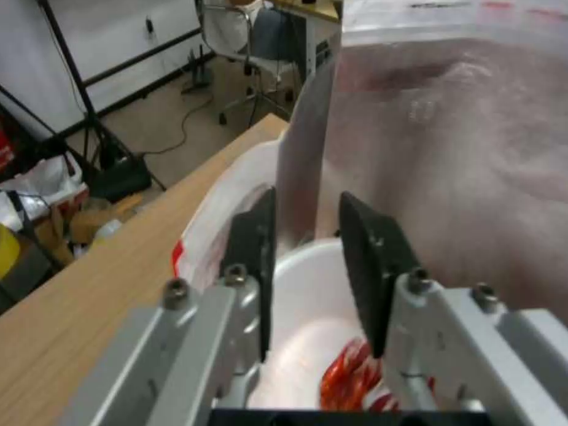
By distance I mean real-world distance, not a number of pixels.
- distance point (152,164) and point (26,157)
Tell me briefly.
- The straight-line distance between point (152,164) and point (26,157) is 0.79 metres.
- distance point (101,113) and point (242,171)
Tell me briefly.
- The straight-line distance between point (101,113) and point (242,171) is 2.84 metres.
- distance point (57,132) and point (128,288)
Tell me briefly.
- The straight-line distance between point (57,132) and point (128,288) is 2.43 metres.
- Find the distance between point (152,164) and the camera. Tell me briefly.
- From the lens, point (152,164) is about 2.16 metres away.
